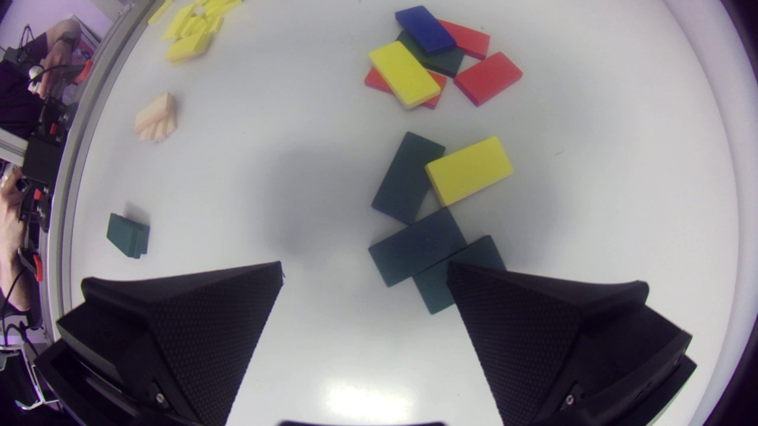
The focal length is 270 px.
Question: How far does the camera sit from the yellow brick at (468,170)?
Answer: The yellow brick at (468,170) has a depth from the camera of 0.122 m.

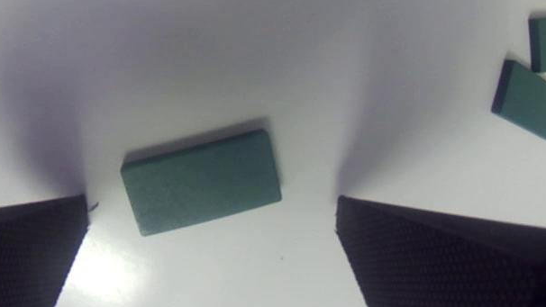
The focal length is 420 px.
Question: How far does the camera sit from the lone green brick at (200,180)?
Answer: The lone green brick at (200,180) has a depth from the camera of 0.113 m.

